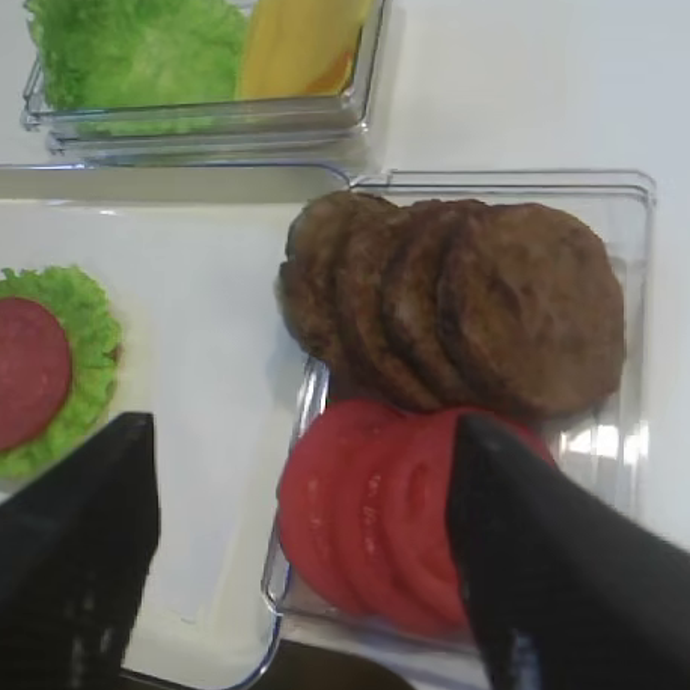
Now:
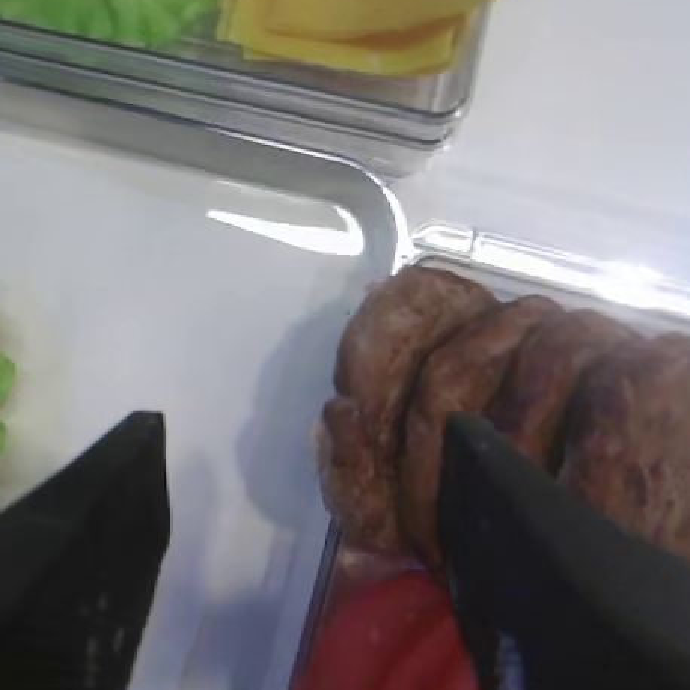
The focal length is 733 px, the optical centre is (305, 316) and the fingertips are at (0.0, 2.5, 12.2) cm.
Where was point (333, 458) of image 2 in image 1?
[285, 292]
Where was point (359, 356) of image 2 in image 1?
[296, 231]
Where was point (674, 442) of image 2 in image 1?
[540, 272]
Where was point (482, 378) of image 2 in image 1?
[383, 238]
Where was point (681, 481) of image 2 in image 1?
[560, 306]
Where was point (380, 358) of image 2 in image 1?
[310, 230]
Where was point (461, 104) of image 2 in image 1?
[358, 94]
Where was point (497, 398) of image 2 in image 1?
[397, 253]
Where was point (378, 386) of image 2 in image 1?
[309, 245]
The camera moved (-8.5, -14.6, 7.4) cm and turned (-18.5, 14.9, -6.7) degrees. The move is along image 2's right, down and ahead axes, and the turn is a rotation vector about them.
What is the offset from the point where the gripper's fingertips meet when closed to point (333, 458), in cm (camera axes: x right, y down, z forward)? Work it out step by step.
In image 1: (285, 292)
Lens distortion: small
Without the rotation = (285, 292) rotated by (18.5, -14.9, 6.7) degrees = (97, 22)
Parallax in y = 22 - 458 = -436 px
Pixels from centre = 22 - 316 = -294 px
Depth = (focal length × move down - pixels from centre × move ahead) / parallax = (733 × (-14.6) - (-294) × 7.4) / (-436) = (-10701.8 - (-2175.6)) / (-436) = -8526.2 / (-436) = 19.6 cm
Right of the camera = (x - centre x) × depth / focal length = (333 - 305) × 19.6 / 733 = 0.7 cm
Down from the camera = (y - centre y) × depth / focal length = (458 - 316) × 19.6 / 733 = 3.8 cm
Offset = (right, down, depth) - fingertips = (0.7, 3.8, 19.6) - (0.0, 2.5, 12.2) = (0.7, 1.3, 7.4) cm
Would the fingertips close on that exact spot? no
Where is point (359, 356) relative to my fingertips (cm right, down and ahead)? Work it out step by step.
In image 1: (296, 231)
Lens distortion: small
Without the rotation = (296, 231) rotated by (18.5, -14.9, 6.7) degrees = (115, -50)
Parallax in y = -50 - 356 = -406 px
Pixels from centre = -50 - 316 = -366 px
Depth = (focal length × move down - pixels from centre × move ahead) / parallax = (733 × (-14.6) - (-366) × 7.4) / (-406) = (-10701.8 - (-2708.4)) / (-406) = -7993.4 / (-406) = 19.7 cm
Right of the camera = (x - centre x) × depth / focal length = (359 - 305) × 19.7 / 733 = 1.5 cm
Down from the camera = (y - centre y) × depth / focal length = (356 - 316) × 19.7 / 733 = 1.1 cm
Offset = (right, down, depth) - fingertips = (1.5, 1.1, 19.7) - (0.0, 2.5, 12.2) = (1.5, -1.4, 7.5) cm
Would the fingertips close on that exact spot? no
